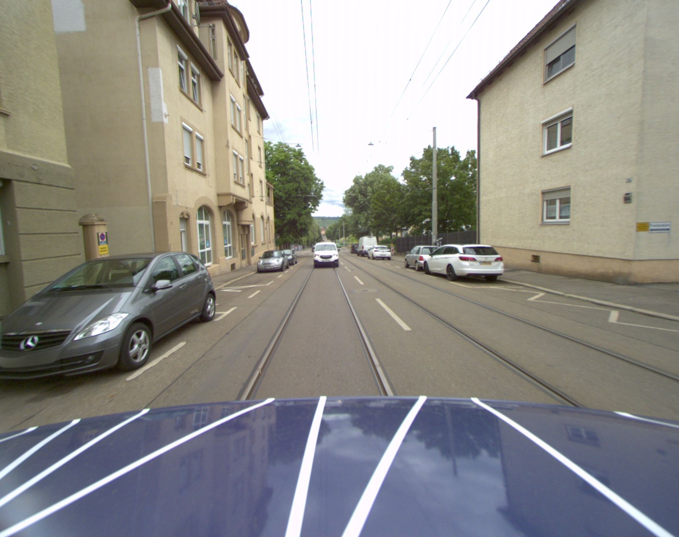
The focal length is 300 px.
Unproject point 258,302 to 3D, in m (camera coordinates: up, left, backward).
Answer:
(-1.04, 2.56, -9.15)

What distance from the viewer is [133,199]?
10888 mm

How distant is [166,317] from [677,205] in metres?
13.2

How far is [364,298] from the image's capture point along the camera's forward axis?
29.7 ft

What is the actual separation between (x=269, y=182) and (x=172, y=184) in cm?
2147

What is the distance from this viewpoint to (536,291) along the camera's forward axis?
32.4 ft

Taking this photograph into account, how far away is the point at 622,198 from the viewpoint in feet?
30.1

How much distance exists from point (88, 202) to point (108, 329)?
10.5m

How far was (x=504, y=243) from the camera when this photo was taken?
49.6 ft

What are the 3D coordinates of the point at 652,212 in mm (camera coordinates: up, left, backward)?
(1621, -8822, -8805)

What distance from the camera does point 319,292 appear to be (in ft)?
33.9

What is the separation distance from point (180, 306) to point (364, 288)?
7.03 m

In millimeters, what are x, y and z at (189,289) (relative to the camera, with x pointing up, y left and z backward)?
(-394, 2891, -5529)

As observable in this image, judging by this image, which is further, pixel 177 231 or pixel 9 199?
pixel 177 231

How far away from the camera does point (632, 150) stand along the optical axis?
344 inches

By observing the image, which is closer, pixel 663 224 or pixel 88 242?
pixel 88 242

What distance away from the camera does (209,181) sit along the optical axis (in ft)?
49.7

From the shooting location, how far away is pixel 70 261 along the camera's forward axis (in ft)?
21.7

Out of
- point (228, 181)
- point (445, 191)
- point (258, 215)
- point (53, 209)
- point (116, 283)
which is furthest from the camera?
point (445, 191)

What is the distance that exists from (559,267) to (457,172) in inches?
1005

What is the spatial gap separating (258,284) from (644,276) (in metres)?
13.2

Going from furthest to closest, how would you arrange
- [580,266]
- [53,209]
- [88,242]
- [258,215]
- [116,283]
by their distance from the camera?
[258,215] → [580,266] → [88,242] → [53,209] → [116,283]
